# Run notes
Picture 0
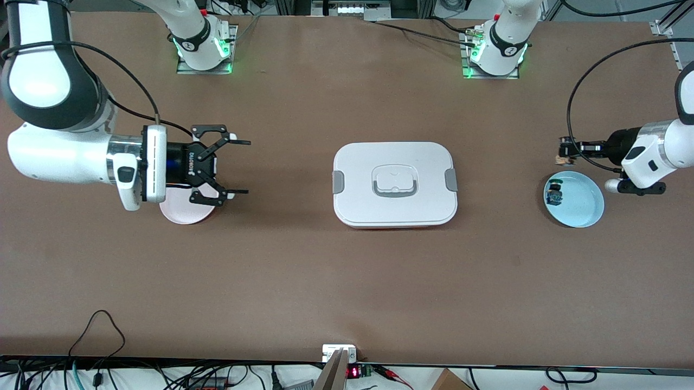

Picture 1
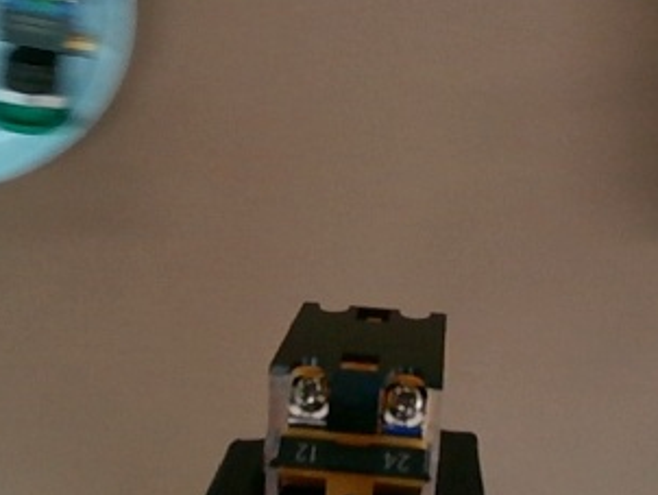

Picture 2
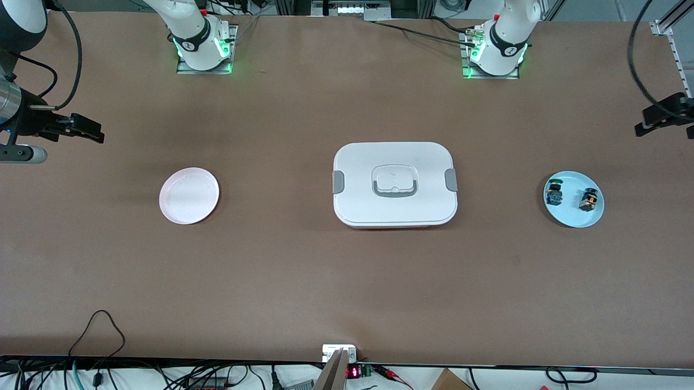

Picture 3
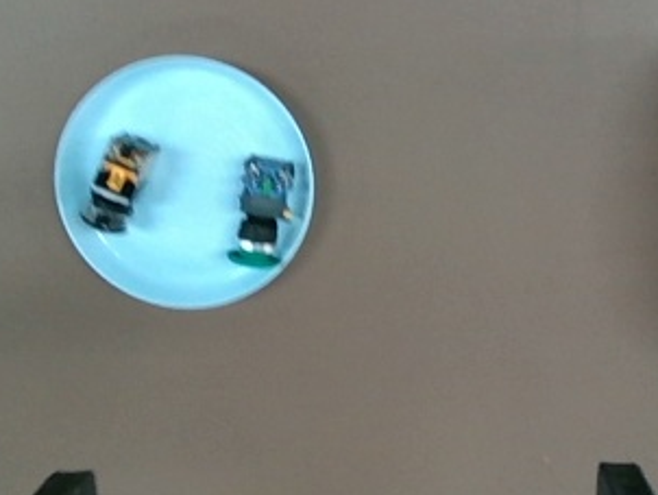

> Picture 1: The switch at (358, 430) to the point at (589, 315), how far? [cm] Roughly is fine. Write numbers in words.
thirty-nine centimetres
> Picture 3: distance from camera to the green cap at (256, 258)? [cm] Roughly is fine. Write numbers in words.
sixty-two centimetres
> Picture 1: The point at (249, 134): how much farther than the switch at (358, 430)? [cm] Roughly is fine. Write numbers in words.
twenty-seven centimetres
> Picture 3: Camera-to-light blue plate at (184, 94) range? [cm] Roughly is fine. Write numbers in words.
sixty-two centimetres
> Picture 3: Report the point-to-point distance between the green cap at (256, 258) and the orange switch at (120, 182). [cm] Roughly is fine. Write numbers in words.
eleven centimetres
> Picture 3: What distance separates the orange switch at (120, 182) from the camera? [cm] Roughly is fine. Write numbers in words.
sixty centimetres
